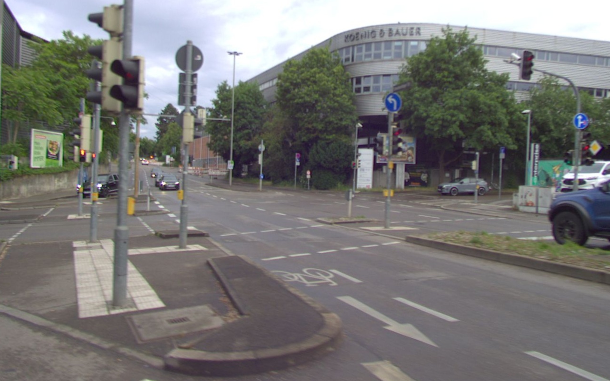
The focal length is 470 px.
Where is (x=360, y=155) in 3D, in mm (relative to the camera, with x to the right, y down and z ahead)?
(5237, -3226, 44749)

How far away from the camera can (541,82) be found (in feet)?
161

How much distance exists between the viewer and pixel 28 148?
3617cm

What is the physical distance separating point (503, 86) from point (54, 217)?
136ft

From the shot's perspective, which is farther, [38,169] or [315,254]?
[38,169]

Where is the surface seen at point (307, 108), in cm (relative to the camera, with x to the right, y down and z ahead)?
(24, -929, 5473)

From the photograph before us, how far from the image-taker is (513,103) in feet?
143

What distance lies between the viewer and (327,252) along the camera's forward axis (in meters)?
9.95

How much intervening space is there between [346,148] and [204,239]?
3721cm

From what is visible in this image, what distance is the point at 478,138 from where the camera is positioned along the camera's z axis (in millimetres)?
42315

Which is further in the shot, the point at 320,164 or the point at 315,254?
the point at 320,164

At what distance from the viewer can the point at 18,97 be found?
3301cm

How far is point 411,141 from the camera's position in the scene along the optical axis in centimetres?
4733

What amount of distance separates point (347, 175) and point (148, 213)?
106ft

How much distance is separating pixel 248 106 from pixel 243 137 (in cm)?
450

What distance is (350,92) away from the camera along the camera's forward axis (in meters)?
51.0

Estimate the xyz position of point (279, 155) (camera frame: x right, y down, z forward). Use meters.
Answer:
(-3.17, -4.26, 58.77)

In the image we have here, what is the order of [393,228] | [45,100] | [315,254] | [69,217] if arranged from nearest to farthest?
[315,254]
[393,228]
[69,217]
[45,100]

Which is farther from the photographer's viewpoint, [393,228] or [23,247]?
[393,228]

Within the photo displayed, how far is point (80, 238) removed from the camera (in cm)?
1321

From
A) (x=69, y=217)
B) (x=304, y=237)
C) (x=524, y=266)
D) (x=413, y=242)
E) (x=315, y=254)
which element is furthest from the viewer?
(x=69, y=217)

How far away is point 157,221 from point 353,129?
1305 inches

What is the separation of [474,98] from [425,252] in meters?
34.6
